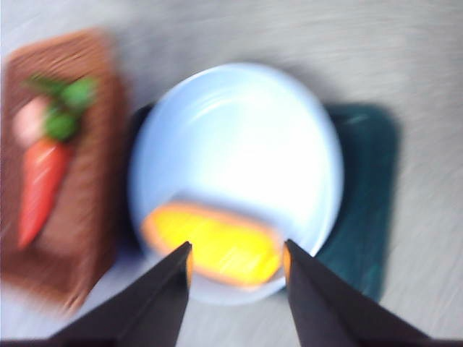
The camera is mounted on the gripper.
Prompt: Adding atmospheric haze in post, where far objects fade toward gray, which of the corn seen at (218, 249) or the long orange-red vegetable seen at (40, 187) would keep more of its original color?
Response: the corn

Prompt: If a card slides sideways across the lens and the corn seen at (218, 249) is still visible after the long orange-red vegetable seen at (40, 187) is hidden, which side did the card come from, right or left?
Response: left

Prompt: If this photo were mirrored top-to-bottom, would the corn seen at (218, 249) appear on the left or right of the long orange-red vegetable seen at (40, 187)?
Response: right

